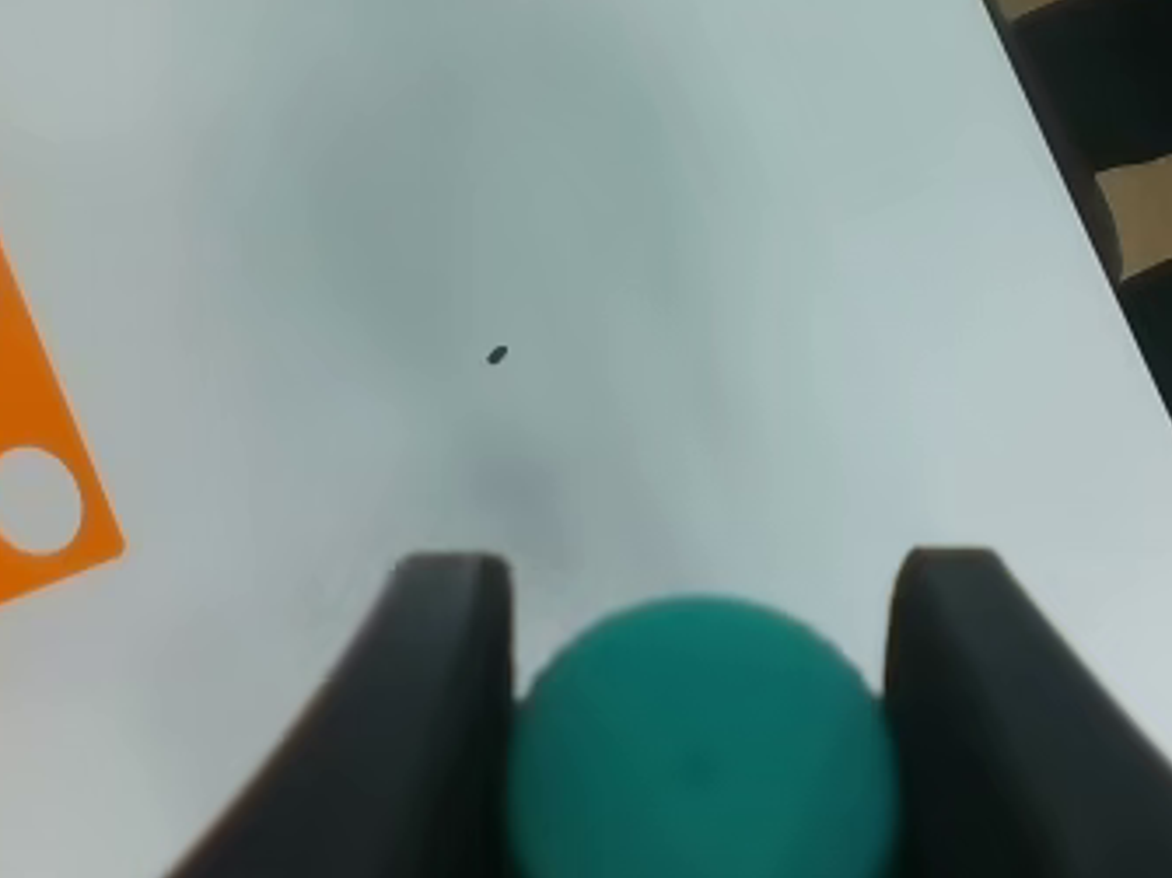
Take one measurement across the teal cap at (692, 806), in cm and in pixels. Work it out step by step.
Physical span ≈ 2.0 cm
Opposite edges: (509, 806), (897, 806)
Span in pixels = 897 - 509 = 388 px
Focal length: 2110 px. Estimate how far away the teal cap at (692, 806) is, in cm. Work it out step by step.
Depth = focal length · physical span / span in pixels = 2110 · 2.0 / 388 = 10.9 cm
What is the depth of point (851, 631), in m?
0.545
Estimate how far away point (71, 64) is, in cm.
42.3
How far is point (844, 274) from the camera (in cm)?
60.6
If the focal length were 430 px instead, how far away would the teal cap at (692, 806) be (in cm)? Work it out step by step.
Depth = focal length · physical span / span in pixels = 430 · 2.0 / 388 = 2.2 cm
